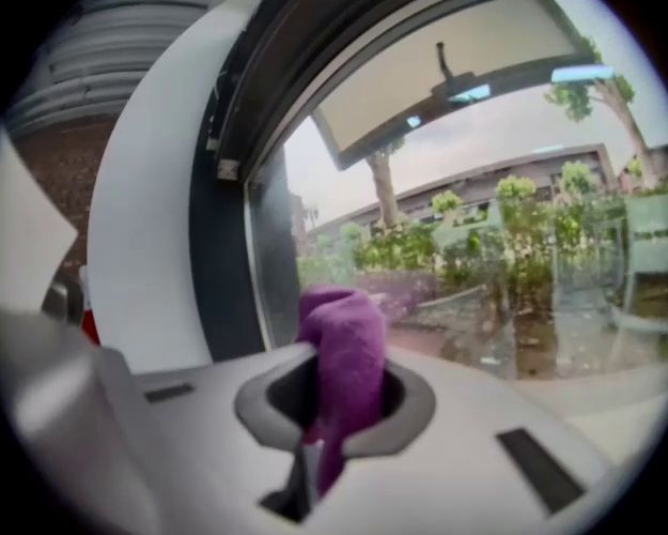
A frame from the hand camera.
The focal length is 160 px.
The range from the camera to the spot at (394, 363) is 2.8 in.
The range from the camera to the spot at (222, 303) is 11.4 in.
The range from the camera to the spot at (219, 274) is 11.2 in.
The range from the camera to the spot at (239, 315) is 12.1 in.
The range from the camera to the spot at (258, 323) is 12.9 in.
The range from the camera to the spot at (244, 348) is 12.2 in.
